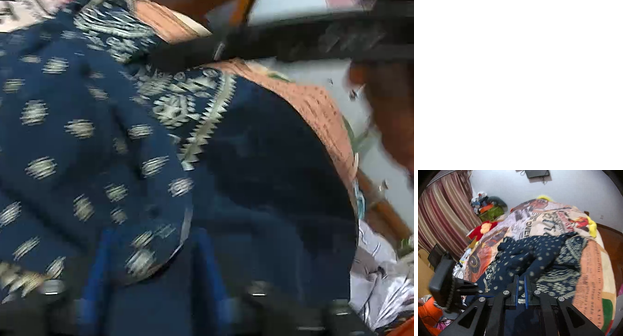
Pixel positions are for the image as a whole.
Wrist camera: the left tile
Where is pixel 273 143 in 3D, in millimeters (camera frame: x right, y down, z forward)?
(46, -16, 191)

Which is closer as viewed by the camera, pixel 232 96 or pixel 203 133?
pixel 203 133

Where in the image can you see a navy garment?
(44, 141)

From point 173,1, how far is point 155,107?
2.131 metres

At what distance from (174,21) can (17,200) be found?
0.362m

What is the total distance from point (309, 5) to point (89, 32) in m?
1.122

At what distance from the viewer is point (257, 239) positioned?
14.3 centimetres

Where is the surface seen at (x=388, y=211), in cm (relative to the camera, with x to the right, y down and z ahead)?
(89.0, 20.9, 116.5)

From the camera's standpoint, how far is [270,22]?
0.365 feet

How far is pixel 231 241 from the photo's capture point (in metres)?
0.141

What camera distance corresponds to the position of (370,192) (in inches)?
45.95

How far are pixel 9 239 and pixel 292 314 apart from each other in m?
0.140

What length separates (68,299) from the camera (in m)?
0.067

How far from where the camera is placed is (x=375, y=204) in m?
1.174

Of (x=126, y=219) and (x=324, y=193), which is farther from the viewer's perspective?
(x=324, y=193)

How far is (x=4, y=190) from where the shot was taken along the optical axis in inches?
5.34

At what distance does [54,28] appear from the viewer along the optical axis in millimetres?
268

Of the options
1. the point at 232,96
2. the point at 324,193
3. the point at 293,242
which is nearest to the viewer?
the point at 293,242
